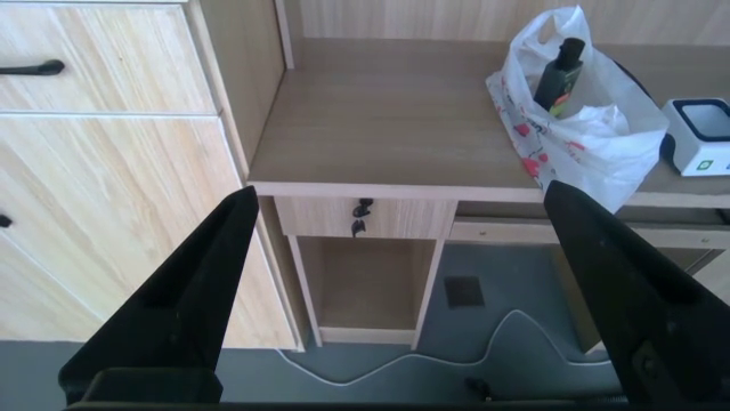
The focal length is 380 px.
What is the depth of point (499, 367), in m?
1.008
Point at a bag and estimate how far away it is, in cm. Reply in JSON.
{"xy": [576, 120], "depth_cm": 46.6}
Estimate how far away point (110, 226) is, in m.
0.609
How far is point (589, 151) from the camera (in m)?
0.464
